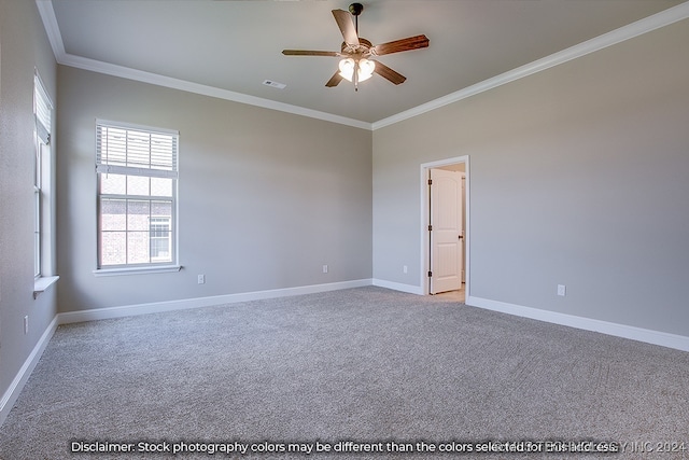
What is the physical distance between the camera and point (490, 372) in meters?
2.43

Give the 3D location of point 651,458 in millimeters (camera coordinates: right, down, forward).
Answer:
(1454, 1080, 1550)

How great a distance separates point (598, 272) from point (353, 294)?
3.13 m

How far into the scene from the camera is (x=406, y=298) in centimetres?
494

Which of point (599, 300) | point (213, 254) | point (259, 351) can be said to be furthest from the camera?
point (213, 254)

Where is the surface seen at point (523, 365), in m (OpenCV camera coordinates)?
(1.39, 1.05, 2.54)

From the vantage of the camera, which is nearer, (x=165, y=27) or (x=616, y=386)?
(x=616, y=386)

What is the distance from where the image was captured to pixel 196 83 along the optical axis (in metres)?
4.31

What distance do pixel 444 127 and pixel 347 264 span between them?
2.73 meters

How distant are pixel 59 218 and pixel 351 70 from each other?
3.49 meters

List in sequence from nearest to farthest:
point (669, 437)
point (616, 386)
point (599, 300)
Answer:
point (669, 437) → point (616, 386) → point (599, 300)

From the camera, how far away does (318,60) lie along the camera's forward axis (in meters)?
3.69

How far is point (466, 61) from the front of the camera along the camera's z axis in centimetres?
372

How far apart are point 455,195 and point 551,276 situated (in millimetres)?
2275

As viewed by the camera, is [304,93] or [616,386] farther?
[304,93]

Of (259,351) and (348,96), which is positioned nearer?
(259,351)

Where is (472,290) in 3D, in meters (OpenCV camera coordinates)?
(1.76, 0.83, 4.53)

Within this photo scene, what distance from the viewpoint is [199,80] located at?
420 centimetres

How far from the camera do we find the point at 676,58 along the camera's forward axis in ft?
9.46

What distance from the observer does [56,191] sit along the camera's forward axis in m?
3.55

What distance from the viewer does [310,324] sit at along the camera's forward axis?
3.62m

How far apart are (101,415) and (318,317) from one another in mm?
2308

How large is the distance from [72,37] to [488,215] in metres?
5.02
